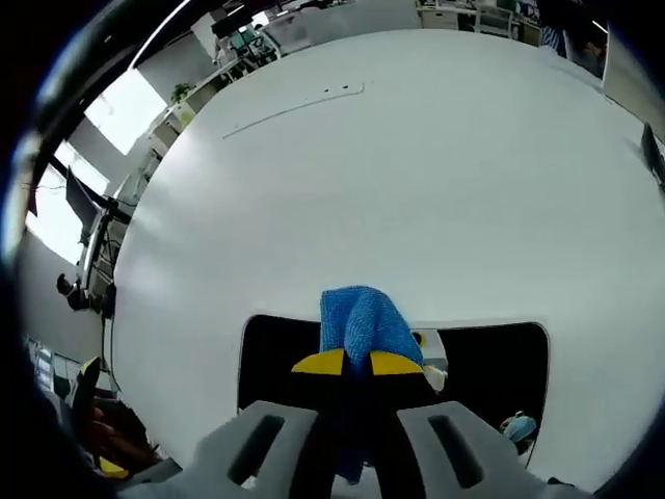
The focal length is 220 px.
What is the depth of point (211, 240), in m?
0.214
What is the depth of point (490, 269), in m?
0.127
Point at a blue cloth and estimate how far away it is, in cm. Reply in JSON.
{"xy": [361, 321], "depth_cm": 10.3}
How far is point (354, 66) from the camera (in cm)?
31.3
